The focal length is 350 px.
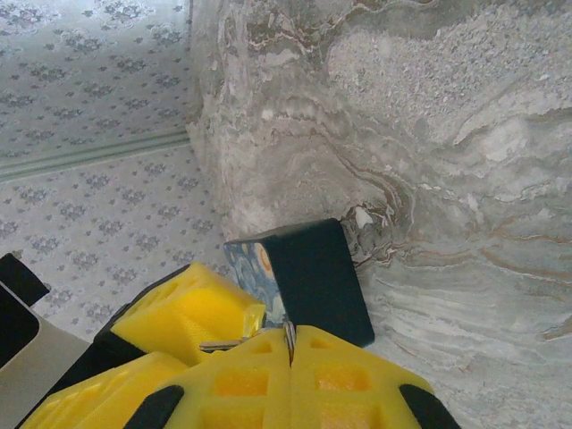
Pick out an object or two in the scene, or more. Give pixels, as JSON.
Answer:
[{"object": "metal ring", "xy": [288, 332]}]

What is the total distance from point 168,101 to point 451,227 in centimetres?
69.9

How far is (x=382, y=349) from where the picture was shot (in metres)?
0.314

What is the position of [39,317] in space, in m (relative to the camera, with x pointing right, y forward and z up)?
(-0.102, 0.143, -0.043)

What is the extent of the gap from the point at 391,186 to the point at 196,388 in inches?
8.11

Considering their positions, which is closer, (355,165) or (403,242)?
(403,242)

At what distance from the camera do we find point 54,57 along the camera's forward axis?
54.6 cm

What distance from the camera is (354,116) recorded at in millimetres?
257

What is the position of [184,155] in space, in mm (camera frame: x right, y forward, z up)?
(-258, 877, 148)

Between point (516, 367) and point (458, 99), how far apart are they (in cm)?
15.0

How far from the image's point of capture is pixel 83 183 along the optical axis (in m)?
0.784

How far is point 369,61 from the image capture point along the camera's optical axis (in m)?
0.227

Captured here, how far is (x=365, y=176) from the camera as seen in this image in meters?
0.265

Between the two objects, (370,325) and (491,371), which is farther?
(370,325)

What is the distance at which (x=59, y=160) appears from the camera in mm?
772

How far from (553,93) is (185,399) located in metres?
0.169

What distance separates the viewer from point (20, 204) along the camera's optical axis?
73.4 cm

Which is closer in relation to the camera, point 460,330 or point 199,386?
point 199,386
